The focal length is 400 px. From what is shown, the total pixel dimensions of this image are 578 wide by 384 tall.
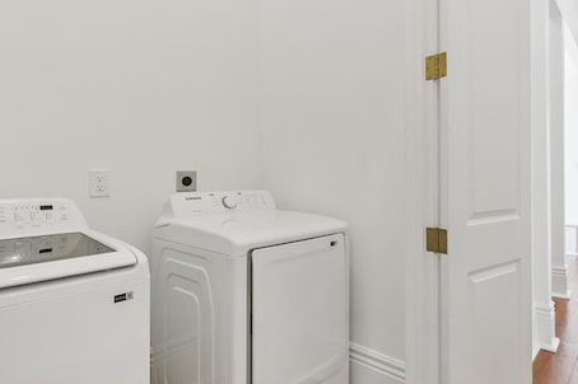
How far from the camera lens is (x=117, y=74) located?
6.01 feet

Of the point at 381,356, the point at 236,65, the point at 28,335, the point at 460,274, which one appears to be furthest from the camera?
the point at 236,65

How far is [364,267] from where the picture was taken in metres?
1.83

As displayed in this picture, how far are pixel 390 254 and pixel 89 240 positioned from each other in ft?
3.79

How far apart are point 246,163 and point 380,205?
0.86 metres

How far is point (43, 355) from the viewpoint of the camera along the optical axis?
105cm

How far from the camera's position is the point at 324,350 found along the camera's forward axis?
1.66m

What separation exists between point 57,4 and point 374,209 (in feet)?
5.11

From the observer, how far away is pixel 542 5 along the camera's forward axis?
7.07 ft

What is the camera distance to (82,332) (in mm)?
1104

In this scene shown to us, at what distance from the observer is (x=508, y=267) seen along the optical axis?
1.46 metres

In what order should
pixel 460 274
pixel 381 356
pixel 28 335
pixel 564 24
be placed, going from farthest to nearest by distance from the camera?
pixel 564 24 > pixel 381 356 > pixel 460 274 > pixel 28 335

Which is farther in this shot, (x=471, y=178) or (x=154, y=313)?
(x=154, y=313)

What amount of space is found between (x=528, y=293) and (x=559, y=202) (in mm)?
1859

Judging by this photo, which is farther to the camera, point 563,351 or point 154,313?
point 563,351

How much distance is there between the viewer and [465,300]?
1.31m

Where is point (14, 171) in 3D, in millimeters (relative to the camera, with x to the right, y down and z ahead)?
(-1016, -85, 1621)

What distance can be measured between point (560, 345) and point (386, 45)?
6.84 feet

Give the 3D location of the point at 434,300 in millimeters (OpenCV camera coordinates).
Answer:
(497, 367, 1321)

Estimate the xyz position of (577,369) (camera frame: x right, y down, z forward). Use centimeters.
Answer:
(154, 95, 201)

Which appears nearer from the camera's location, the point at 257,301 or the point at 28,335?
the point at 28,335

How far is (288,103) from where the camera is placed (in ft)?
7.09

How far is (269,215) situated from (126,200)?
2.08ft
